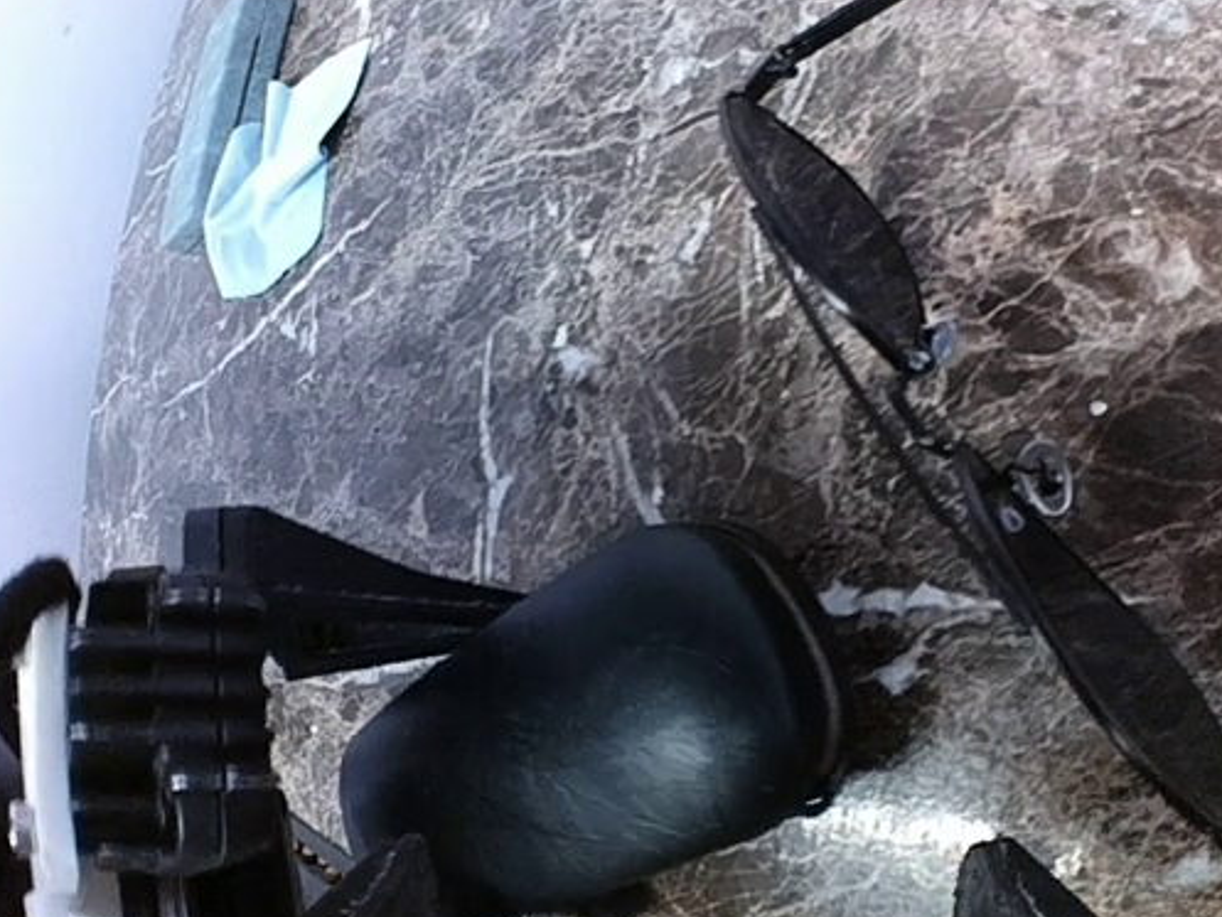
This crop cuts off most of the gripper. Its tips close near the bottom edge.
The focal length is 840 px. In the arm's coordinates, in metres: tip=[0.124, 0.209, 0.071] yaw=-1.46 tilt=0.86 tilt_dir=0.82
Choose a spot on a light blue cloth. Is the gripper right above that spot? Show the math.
Light blue cloth: pixel (269, 188)
Where the gripper would land: (912, 786)
Offset right in the image ≈ -0.292 m
Offset up in the image ≈ 0.220 m
Image right, in the arm's axes = (cos(yaw), sin(yaw)) = (cos(-1.46), sin(-1.46)) = (0.111, -0.994)
Image up, in the arm's axes = (-sin(yaw), cos(yaw)) = (0.994, 0.111)
Move = offset right × image right + offset up × image up = -0.292 × (0.111, -0.994) + 0.220 × (0.994, 0.111) = (0.186, 0.315) m
New position = tip + move = (0.124, 0.209) + (0.186, 0.315) = (0.310, 0.524) m
Distance to move = √(0.186² + 0.315²) = 0.366 m
Lined up (within 0.02 m)? 0.366 ≥ 0.02, so no
